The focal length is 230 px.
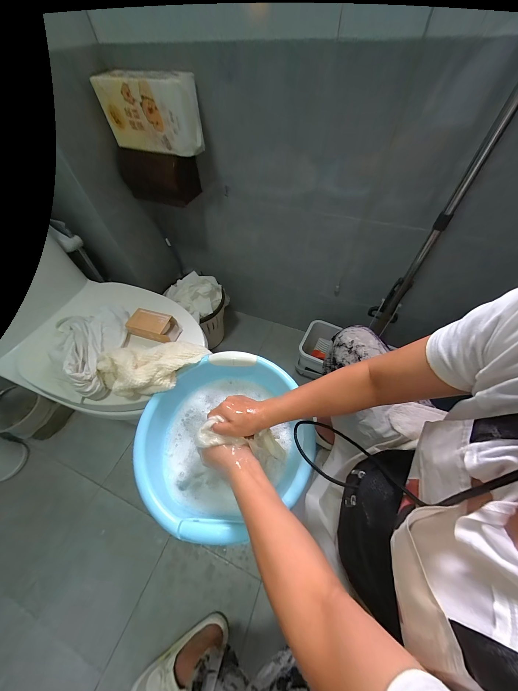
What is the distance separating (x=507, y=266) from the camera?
62.4 centimetres

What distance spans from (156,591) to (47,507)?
0.46 meters

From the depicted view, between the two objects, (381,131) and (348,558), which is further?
(381,131)

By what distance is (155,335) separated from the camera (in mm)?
553

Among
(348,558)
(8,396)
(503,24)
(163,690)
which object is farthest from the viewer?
(8,396)

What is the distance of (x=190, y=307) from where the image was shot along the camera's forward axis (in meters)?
0.85

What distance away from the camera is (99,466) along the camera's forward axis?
0.81 meters

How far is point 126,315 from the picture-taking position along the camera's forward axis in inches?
24.34

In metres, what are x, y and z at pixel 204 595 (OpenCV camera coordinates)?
(-0.157, 0.724, 0.653)

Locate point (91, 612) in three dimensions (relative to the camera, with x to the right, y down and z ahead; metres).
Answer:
(-0.472, 0.750, 0.633)

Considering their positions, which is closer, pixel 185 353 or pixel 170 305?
pixel 185 353

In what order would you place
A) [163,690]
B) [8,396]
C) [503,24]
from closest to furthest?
[503,24], [163,690], [8,396]

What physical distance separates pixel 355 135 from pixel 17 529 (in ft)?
5.18

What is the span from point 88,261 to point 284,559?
98.9cm

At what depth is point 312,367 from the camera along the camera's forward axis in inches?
35.73

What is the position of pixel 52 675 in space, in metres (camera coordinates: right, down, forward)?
(-0.513, 0.817, 0.558)

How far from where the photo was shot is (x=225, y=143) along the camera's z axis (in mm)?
754

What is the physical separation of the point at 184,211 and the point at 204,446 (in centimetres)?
74.9

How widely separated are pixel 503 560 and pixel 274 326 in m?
1.01

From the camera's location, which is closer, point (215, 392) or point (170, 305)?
point (215, 392)

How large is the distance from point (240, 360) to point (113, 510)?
711mm

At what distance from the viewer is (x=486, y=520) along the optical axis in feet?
0.56

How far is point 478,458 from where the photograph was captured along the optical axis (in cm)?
18.9
